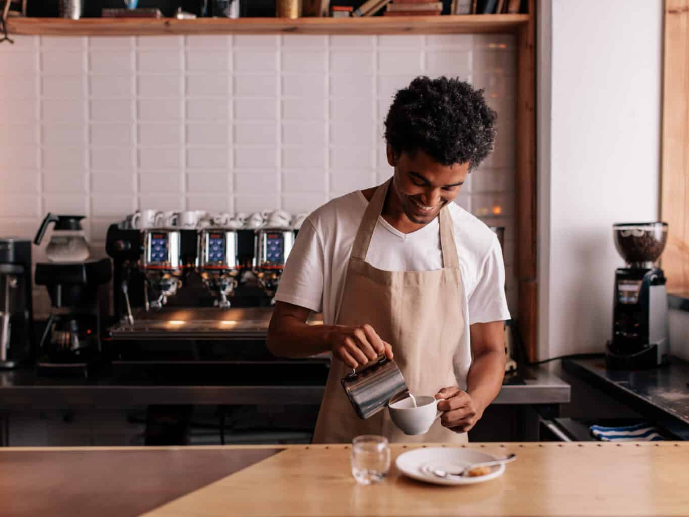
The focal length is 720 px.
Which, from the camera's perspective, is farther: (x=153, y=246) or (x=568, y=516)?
(x=153, y=246)

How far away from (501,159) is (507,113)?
0.68 feet

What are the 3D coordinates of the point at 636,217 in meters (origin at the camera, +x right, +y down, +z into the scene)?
(1.19, -0.17, 2.96)

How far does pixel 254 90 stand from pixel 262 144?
25 centimetres

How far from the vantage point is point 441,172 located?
5.20 ft

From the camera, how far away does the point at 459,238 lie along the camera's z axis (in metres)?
1.88

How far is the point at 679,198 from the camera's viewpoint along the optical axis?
294 cm

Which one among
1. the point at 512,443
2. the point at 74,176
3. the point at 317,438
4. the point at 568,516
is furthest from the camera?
the point at 74,176

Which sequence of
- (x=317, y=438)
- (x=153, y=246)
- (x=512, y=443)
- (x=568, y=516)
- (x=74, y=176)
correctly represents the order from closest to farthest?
(x=568, y=516) < (x=512, y=443) < (x=317, y=438) < (x=153, y=246) < (x=74, y=176)

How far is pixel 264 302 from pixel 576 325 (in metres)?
1.33

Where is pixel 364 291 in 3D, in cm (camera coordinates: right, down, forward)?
(5, 8, 183)

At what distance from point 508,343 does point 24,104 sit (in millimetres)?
2370

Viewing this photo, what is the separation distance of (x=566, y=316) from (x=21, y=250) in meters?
2.27

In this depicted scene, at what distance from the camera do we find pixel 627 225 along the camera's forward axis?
272 centimetres

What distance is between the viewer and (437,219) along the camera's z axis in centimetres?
187

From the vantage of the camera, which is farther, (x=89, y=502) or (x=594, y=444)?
(x=594, y=444)

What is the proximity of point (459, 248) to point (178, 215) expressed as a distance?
4.73 ft

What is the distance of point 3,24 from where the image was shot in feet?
9.84

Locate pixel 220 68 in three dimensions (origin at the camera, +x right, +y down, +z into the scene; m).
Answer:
(-0.56, -0.86, 3.23)

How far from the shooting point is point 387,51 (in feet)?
10.6

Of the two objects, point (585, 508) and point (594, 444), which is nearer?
point (585, 508)

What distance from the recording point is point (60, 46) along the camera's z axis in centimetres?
321

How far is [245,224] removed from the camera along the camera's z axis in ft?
9.43
